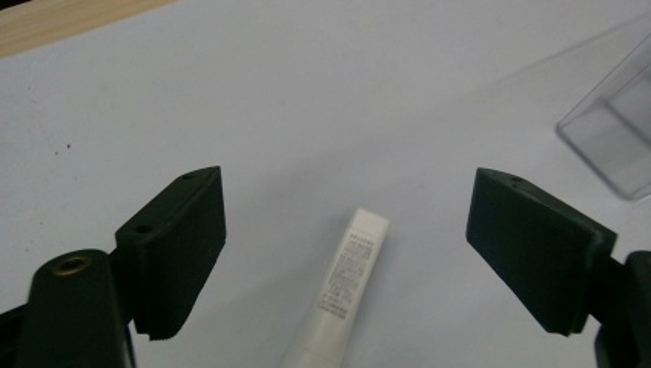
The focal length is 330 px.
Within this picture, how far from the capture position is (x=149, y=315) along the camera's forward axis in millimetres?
70

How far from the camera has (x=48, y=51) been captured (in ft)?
0.806

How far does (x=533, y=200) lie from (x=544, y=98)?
6.95 inches

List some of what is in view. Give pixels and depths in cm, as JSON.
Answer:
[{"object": "small white tube", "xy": [346, 289], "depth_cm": 15.3}]

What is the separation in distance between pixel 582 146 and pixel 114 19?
0.366 metres

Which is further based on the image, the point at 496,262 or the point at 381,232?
the point at 381,232

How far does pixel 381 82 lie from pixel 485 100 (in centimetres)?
7.0

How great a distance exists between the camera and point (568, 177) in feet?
0.637

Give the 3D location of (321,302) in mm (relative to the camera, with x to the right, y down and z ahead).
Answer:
(-1, 54, 151)

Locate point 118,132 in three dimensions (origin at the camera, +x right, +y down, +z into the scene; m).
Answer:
(-0.132, -0.033, 0.213)

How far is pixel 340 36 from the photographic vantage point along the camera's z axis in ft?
0.803

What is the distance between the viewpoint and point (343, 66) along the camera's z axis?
23.3 cm

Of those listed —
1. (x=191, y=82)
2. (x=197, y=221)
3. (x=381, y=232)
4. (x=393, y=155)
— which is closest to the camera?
(x=197, y=221)

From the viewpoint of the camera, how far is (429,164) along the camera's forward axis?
19.9 centimetres

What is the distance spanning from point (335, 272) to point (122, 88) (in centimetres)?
19.5

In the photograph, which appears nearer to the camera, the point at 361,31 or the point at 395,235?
the point at 395,235

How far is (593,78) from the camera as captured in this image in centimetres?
22.3

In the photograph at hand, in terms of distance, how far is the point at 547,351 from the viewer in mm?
156
